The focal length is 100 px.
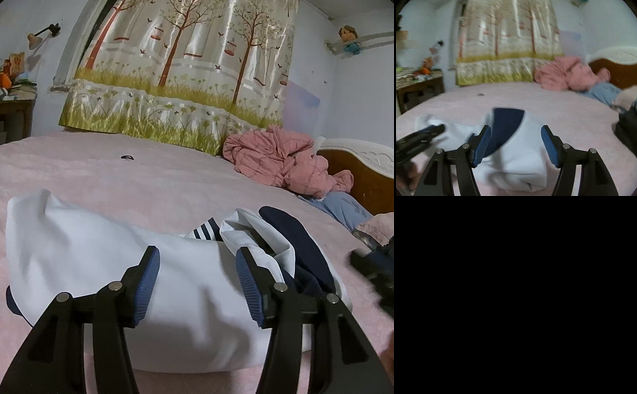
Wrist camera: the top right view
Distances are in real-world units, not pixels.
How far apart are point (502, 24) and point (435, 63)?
1.397m

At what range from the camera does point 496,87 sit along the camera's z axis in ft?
3.483

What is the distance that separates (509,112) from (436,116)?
0.460 metres

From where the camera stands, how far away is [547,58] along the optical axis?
3.997 feet

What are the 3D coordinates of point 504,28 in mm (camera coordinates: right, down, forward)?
(-172, -977, 1118)

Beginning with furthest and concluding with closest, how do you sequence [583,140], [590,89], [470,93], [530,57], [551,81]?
[530,57], [551,81], [470,93], [590,89], [583,140]

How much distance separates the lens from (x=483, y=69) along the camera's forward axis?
129.1cm

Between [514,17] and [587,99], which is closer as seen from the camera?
[587,99]

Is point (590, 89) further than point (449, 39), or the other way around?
point (449, 39)

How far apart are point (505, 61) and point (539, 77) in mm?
502

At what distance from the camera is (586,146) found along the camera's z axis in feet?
0.661

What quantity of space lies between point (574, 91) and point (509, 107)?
0.688m

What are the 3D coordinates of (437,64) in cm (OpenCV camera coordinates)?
(-148.5, -64.5, 131.1)

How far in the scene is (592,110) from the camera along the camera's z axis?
42.4cm

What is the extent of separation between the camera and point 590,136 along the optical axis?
0.242 meters

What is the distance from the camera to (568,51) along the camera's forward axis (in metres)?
1.186

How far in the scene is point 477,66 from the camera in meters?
1.250

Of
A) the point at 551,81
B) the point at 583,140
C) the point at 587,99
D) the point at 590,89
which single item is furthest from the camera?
the point at 551,81

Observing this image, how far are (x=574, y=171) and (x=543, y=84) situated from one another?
3.451 feet

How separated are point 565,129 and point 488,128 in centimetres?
30.0

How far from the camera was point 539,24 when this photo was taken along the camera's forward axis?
1084 mm

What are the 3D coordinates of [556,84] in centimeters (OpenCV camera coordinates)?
(41.0, -14.1, 93.2)
